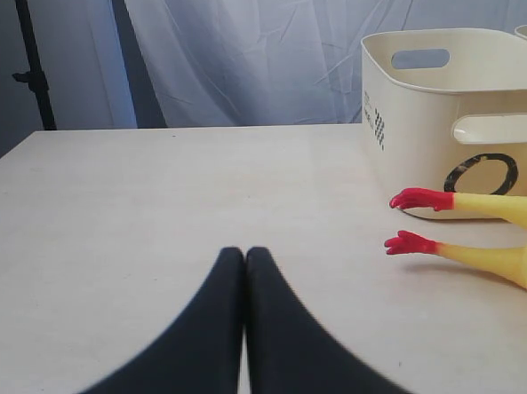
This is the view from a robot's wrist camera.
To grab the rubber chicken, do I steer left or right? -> Right.
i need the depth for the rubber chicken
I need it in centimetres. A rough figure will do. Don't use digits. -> Thirty-five centimetres.
